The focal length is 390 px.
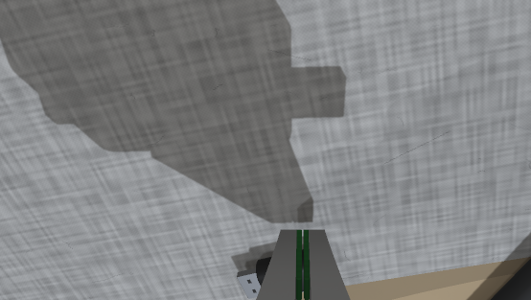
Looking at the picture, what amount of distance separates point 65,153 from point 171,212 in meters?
0.044

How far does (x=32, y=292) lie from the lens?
190 millimetres

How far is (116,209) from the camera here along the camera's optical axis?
0.532 ft

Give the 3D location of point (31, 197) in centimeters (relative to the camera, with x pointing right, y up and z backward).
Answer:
(-8.9, -1.7, -16.1)

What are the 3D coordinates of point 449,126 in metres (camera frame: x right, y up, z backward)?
(0.065, 0.009, -0.134)

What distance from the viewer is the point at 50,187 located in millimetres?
158

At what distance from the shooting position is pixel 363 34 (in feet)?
0.389

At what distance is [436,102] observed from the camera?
0.129 metres

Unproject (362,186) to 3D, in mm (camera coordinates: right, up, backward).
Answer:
(38, -14, -150)

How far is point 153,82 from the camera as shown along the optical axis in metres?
0.132

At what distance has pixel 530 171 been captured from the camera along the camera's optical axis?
14.2 cm

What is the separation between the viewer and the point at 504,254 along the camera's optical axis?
0.164m

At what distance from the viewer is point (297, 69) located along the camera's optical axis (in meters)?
0.126
